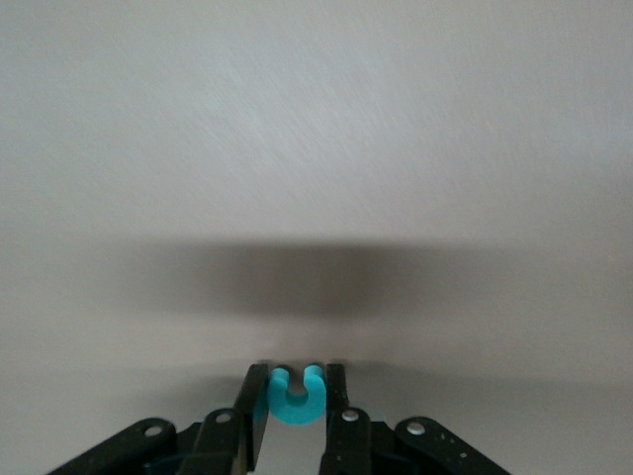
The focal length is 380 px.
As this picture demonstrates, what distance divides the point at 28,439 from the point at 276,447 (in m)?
0.106

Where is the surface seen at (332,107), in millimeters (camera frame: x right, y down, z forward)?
(5, -52, 147)

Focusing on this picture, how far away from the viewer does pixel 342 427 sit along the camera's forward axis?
0.112 m

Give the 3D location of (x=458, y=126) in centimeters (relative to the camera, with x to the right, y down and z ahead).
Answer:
(5.4, -4.5, 14.9)

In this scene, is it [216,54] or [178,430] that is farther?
[178,430]

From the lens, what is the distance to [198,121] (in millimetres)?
147

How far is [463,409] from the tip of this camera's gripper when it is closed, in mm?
73

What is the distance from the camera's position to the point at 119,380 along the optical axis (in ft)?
0.526

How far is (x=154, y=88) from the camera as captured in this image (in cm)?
14.5

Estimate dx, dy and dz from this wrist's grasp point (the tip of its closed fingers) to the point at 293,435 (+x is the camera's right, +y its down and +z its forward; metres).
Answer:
(-0.001, 0.022, 0.001)

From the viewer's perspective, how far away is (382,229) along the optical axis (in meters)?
0.154

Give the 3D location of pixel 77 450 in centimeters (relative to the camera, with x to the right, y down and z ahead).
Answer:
(-10.4, 9.0, 16.4)

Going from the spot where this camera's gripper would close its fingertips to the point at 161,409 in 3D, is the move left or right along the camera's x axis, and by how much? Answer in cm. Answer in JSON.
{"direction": "left", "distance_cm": 5.7}

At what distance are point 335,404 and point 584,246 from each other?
0.119m

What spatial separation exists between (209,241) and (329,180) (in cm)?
5.4

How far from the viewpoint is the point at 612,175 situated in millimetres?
153

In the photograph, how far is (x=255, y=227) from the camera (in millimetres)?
153

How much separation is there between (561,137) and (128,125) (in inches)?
6.67

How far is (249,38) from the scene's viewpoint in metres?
0.143

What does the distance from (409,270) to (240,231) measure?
0.070 metres

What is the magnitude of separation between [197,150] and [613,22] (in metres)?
0.166

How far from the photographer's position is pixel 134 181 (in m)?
0.150

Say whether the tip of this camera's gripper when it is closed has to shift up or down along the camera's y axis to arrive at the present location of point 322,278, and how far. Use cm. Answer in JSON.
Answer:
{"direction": "up", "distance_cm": 4.7}
